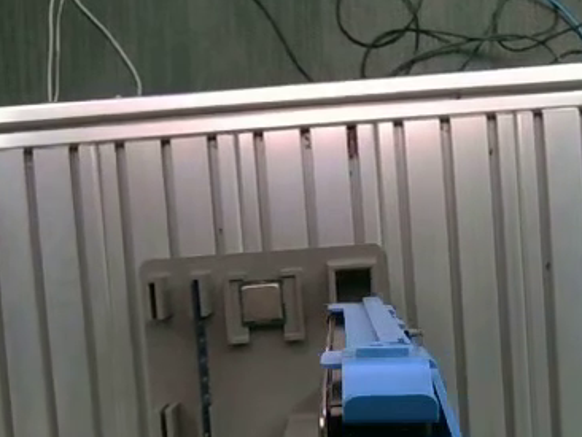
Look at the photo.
| camera range to the spot at pixel (143,81) | 142.4 cm |
| the spot at pixel (581,264) depth from viewpoint | 52.5 cm |
| camera depth of the spot at pixel (218,412) | 53.7 cm |
| the spot at pixel (193,374) distance from viewpoint | 54.2 cm |
| camera range to the spot at pixel (88,26) | 144.0 cm |
| the spot at pixel (231,223) z-depth | 55.2 cm |
| viewer distance to the spot at pixel (193,312) | 51.9 cm |
| Euclidean distance the spot at pixel (193,312) to the spot at pixel (88,26) | 110.6 cm |
